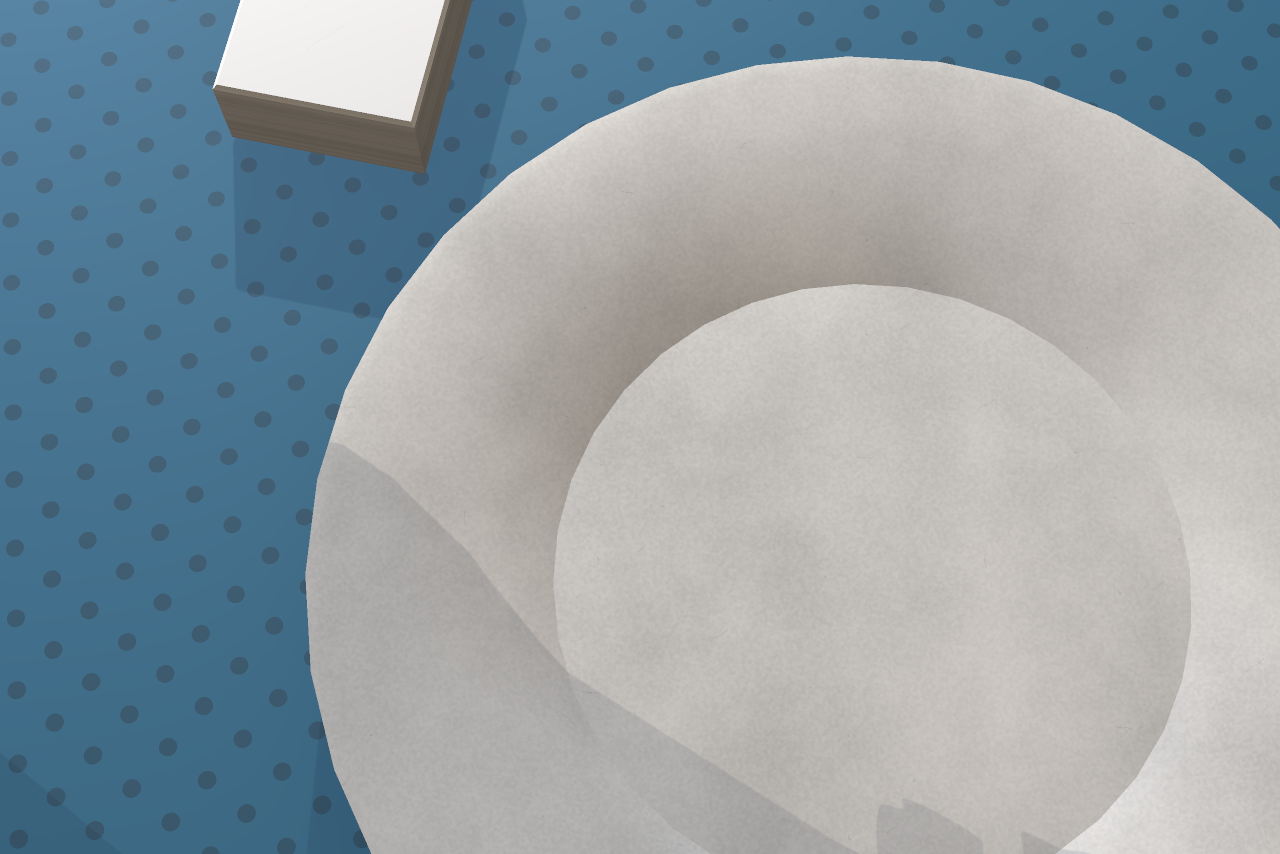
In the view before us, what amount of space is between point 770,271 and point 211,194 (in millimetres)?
116

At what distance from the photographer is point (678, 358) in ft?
1.324

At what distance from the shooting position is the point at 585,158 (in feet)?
1.334

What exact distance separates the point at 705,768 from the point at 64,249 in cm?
16.7

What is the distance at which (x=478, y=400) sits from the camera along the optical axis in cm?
39.3

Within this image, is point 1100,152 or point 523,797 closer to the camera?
point 523,797

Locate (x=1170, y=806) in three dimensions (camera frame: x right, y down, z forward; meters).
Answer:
(0.096, 0.069, 0.372)

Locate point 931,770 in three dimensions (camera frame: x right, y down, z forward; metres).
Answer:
(0.054, 0.063, 0.377)

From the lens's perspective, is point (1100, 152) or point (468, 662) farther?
point (1100, 152)

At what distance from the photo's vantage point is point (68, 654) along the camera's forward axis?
1.274 ft

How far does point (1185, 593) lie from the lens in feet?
1.272

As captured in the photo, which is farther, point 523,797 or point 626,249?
point 626,249

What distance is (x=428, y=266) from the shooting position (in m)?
0.399

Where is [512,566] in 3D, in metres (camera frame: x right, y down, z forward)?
(-0.024, 0.026, 0.387)

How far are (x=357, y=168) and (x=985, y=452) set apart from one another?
5.52 inches

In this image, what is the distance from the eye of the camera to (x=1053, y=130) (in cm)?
40.9

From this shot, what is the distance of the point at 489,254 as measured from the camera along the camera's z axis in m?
0.400

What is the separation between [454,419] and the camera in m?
0.391

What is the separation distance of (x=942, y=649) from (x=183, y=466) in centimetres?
15.1

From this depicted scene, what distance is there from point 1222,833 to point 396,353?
0.176m

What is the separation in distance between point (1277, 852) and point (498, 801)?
5.48 inches
